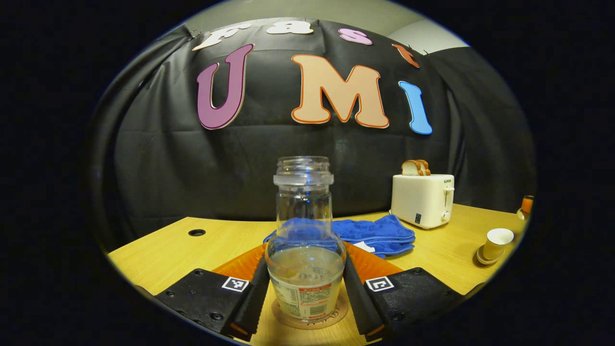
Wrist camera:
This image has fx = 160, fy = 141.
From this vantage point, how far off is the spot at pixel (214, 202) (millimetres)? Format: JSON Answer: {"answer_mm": 436}
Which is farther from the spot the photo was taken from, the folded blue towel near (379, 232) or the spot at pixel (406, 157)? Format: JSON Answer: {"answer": "spot at pixel (406, 157)"}
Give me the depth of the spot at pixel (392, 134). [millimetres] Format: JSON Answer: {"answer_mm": 460}
